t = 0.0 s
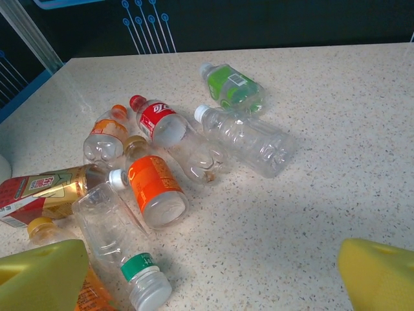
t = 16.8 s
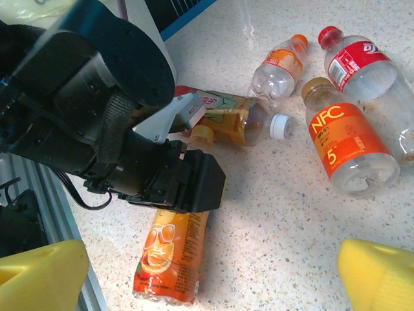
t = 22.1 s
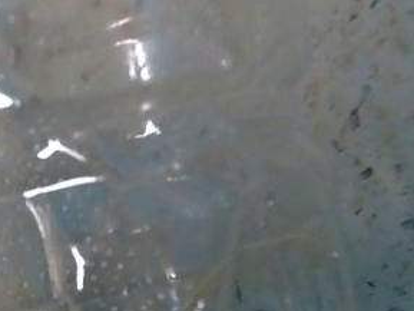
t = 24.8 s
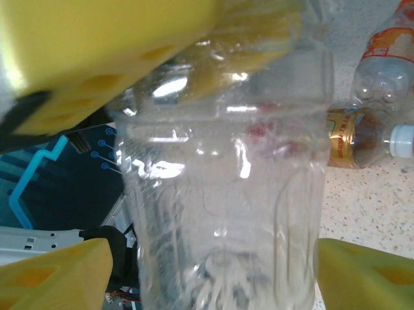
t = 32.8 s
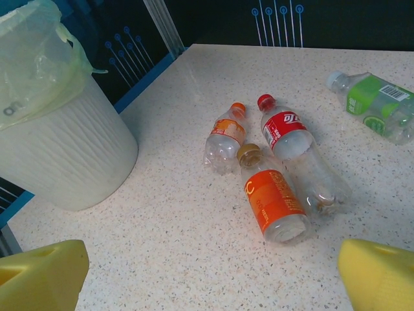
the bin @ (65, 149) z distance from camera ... 40 cm
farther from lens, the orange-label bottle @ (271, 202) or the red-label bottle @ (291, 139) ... the red-label bottle
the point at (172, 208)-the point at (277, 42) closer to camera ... the point at (172, 208)
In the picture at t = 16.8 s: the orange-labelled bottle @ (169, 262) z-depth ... 23 cm
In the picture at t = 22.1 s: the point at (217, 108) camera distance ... 11 cm
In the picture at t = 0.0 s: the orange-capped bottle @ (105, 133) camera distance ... 41 cm
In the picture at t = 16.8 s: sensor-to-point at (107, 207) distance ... 38 cm
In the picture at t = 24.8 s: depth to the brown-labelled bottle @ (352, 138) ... 24 cm
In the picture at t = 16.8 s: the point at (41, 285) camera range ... 7 cm
